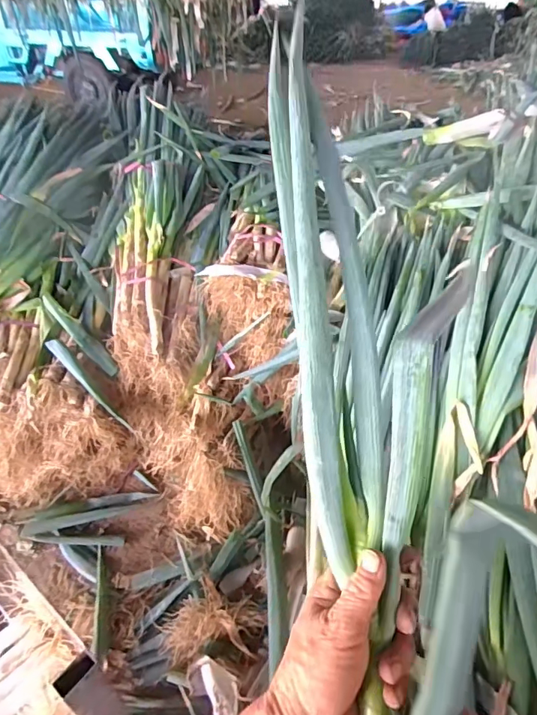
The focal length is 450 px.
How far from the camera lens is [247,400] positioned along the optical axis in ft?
3.317

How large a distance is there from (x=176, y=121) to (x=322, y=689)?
1.343 m

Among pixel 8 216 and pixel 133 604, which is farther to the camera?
pixel 8 216

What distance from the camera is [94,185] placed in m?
1.205

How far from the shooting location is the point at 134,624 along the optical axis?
0.791m

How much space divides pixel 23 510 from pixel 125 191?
0.824 metres

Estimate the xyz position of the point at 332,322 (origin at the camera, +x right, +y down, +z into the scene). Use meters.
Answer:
(0.146, -0.080, 1.028)

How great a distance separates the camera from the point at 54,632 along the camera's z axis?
569 mm

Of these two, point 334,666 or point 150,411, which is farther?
point 150,411

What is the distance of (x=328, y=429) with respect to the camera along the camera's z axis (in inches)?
12.64

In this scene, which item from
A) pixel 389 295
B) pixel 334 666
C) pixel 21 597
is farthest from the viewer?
pixel 389 295

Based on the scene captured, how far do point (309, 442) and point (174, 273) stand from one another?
0.950 m

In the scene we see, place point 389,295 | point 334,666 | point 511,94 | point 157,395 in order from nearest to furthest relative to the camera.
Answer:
point 334,666 → point 389,295 → point 157,395 → point 511,94

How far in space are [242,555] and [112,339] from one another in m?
0.567

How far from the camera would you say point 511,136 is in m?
1.111

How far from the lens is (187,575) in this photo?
2.782ft

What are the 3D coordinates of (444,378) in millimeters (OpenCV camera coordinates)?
(327, 40, 839)

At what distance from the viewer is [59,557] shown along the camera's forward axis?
2.928ft

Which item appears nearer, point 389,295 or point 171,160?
point 389,295

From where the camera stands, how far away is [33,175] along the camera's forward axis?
110.6 cm

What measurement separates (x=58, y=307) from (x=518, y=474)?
1.025 metres

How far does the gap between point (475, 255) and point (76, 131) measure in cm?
105.9

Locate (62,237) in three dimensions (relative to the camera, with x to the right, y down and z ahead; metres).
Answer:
(-0.527, -0.306, 1.153)
